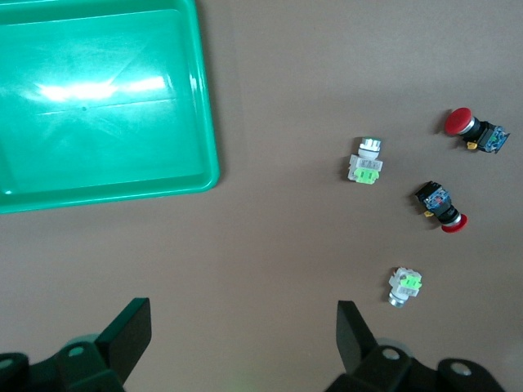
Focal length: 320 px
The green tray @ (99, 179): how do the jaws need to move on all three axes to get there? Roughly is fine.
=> 23 centimetres left, then 7 centimetres up, then 29 centimetres forward.
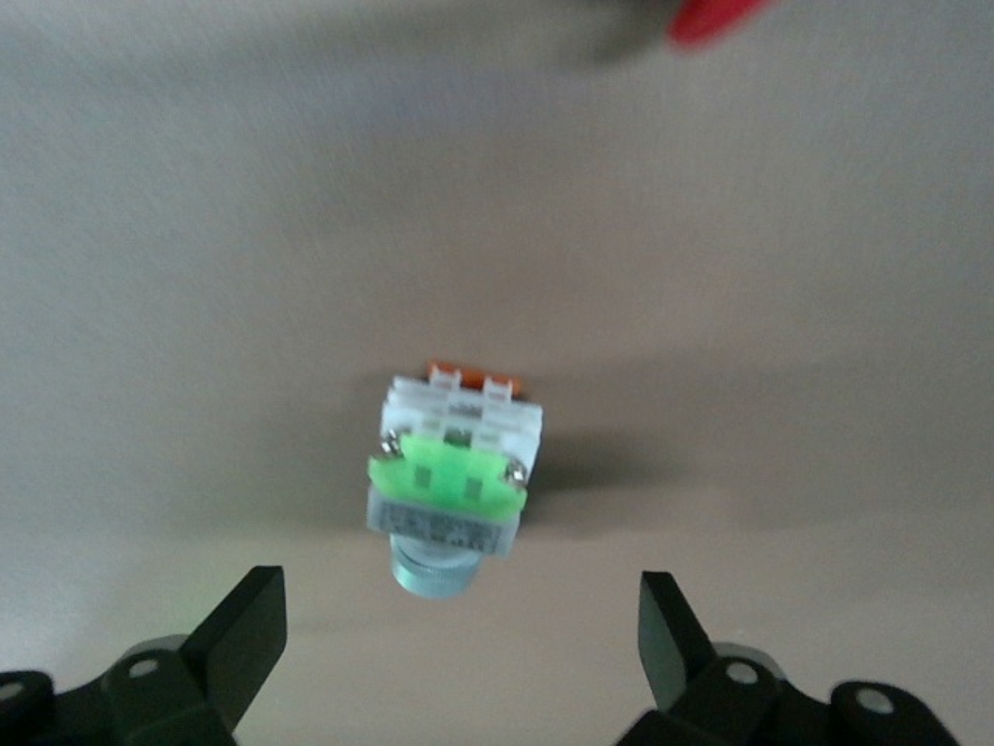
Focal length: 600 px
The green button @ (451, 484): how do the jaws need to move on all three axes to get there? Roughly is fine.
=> 0 centimetres left, then 4 centimetres up, then 2 centimetres back.
